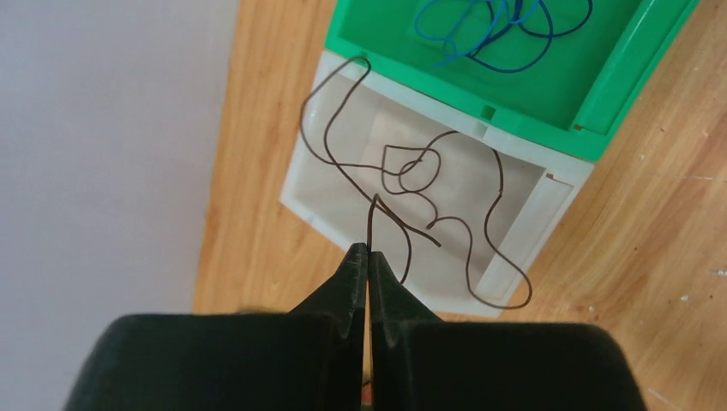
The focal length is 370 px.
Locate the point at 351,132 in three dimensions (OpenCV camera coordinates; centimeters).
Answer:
(-1.5, -6.3, 30.2)

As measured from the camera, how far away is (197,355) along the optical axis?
0.032 metres

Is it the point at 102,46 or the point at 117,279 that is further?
the point at 117,279

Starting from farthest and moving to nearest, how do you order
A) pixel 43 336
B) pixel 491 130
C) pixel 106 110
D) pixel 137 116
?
pixel 43 336
pixel 137 116
pixel 106 110
pixel 491 130

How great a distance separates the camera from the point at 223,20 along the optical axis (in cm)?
40.0

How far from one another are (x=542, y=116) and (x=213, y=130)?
14.62 inches

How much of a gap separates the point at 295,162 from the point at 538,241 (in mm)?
180

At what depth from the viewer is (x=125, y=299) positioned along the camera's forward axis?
0.466m

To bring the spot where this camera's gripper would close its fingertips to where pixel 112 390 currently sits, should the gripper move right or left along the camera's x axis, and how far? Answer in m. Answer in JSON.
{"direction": "left", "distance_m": 0.020}

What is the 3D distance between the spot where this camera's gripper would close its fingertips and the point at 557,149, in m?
0.124

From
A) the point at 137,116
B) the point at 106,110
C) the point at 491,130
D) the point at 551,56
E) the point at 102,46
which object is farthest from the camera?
the point at 137,116

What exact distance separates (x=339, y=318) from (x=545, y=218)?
0.188 meters

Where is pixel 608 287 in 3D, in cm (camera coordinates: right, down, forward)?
(15.9, 5.2, 24.4)

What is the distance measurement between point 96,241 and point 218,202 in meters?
0.137

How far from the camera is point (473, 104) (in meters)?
0.197

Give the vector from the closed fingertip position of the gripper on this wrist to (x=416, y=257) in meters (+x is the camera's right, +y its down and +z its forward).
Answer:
(0.034, 0.016, 0.121)

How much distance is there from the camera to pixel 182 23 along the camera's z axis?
0.369 metres

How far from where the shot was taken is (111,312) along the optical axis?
46.0 cm

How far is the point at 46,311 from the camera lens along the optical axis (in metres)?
0.396

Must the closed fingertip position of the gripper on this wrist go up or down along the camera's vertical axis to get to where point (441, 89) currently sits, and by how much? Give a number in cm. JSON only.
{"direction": "up", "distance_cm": 8.5}

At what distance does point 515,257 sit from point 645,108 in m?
0.117

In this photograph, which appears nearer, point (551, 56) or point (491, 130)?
point (491, 130)

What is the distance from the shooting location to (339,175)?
1.010 feet

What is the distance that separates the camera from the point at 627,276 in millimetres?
237

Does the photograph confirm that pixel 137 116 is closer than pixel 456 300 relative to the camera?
No

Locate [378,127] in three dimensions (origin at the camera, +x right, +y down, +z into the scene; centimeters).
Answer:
(0.7, -7.1, 32.1)

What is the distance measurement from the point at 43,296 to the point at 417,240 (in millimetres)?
401
